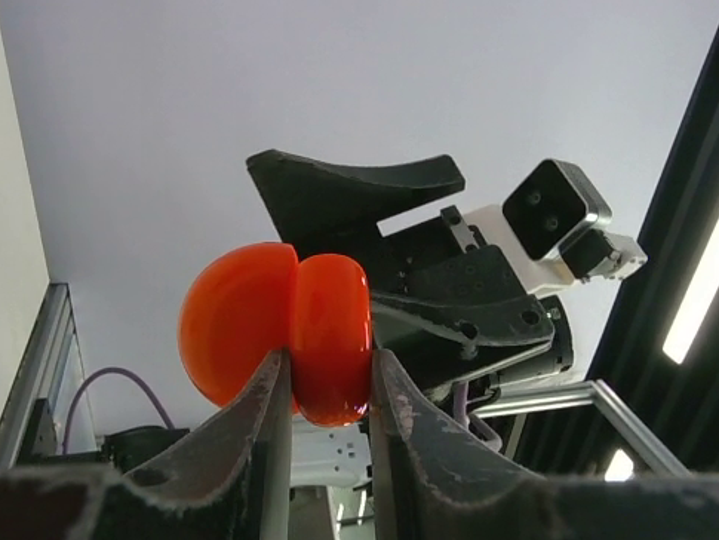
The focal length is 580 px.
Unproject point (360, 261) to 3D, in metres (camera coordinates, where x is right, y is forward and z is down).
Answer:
(0.001, 0.292, -0.004)

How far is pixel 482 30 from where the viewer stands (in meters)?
0.741

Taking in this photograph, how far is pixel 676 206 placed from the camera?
6.846 feet

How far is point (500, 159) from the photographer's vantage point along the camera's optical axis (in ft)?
2.763

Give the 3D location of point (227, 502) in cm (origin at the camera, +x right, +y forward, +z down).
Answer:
(-0.9, 3.9, 1.6)

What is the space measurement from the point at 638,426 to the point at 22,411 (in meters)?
0.921

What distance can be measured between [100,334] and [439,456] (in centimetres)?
81.8

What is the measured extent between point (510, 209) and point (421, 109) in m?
0.488

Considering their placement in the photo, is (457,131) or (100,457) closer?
(100,457)

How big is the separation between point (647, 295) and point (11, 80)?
7.115 ft

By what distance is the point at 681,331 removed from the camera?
7.257ft

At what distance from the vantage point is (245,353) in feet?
0.469

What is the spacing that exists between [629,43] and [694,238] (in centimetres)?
158.6

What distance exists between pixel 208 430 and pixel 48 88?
67.4cm

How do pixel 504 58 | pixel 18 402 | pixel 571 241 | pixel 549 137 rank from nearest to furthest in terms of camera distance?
pixel 571 241 < pixel 18 402 < pixel 504 58 < pixel 549 137

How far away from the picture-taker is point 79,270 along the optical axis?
0.747 m

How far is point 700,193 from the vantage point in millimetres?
2057

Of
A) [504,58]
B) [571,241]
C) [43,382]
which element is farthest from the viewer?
[504,58]

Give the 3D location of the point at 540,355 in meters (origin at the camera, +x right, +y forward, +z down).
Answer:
(0.106, 0.341, 0.050)

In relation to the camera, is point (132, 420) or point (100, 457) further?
point (132, 420)

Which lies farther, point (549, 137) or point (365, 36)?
point (549, 137)

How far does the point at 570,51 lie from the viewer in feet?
2.588

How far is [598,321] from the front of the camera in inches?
40.00
